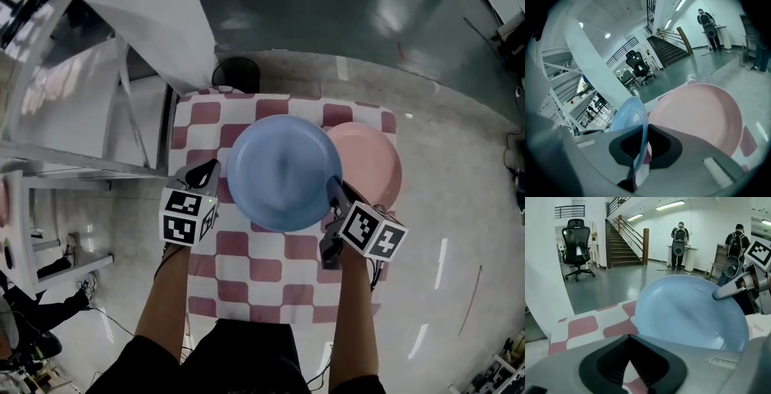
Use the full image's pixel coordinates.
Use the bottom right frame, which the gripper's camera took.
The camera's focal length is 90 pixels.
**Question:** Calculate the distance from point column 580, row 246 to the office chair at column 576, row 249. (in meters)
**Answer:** 0.08 m

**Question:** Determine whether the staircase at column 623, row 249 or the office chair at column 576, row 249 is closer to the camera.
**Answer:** the office chair

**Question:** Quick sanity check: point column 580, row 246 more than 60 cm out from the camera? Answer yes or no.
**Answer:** yes

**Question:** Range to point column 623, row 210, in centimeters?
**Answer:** 291 cm

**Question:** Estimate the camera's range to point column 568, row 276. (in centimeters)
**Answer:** 151 cm

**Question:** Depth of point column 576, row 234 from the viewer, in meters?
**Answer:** 1.00 m

